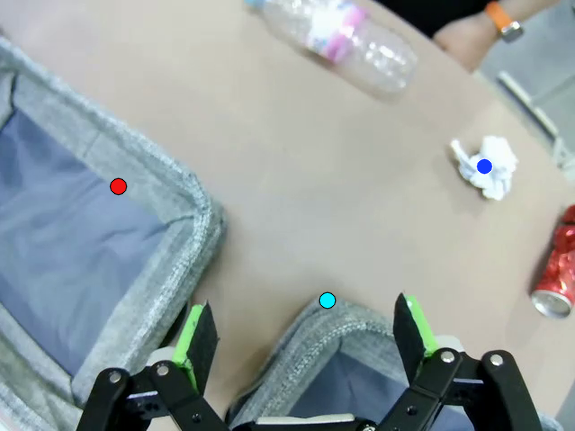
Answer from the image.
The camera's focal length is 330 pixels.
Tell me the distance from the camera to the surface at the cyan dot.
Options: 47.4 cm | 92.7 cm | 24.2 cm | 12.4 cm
24.2 cm
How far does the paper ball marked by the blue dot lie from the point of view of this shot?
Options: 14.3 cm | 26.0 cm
26.0 cm
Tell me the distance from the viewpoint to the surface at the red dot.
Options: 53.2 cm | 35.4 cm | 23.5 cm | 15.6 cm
23.5 cm
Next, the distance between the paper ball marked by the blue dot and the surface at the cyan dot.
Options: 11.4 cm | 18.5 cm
18.5 cm
